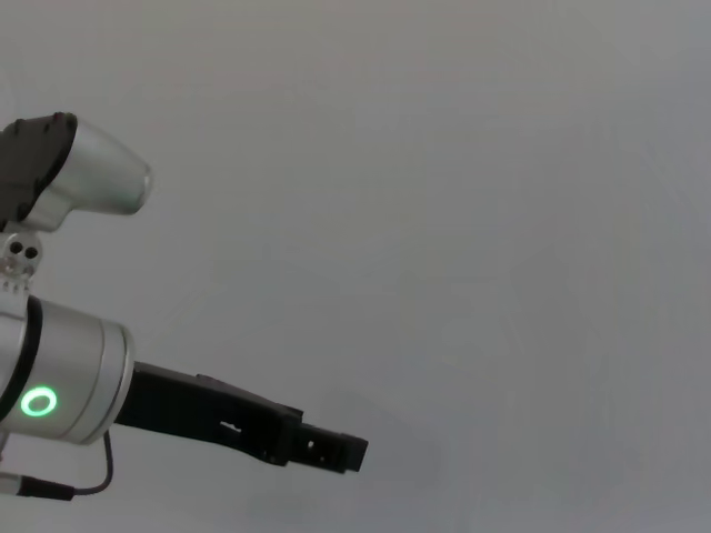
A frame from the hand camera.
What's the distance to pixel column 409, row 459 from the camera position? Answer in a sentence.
It's about 47.8 cm away.
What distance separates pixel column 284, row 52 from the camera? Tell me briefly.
Around 45.2 cm.
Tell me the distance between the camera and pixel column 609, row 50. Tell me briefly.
Roughly 40.3 cm from the viewpoint.
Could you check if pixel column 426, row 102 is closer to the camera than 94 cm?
yes
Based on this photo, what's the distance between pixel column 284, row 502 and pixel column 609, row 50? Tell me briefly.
Estimated: 38.8 cm.
